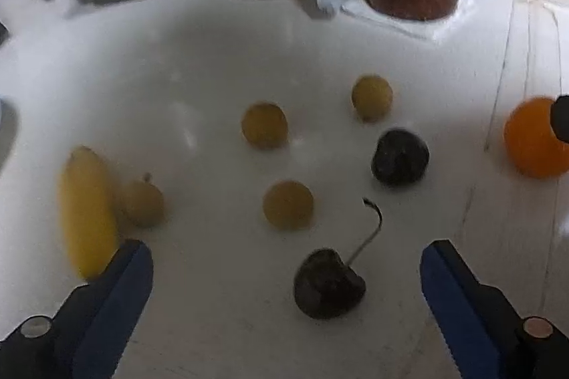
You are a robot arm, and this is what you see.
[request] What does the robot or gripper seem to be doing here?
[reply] It seems to be reaching over a light surface, perhaps to pick up one of the items lying there.
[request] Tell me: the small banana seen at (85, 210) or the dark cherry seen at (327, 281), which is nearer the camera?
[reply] The dark cherry
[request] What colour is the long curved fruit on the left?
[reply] Yellow
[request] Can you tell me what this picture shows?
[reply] A gripper's two dark fingers reach over a pale surface scattered with a banana, two dark cherries, several small yellowish-brown round fruits and an orange round fruit at the right edge.
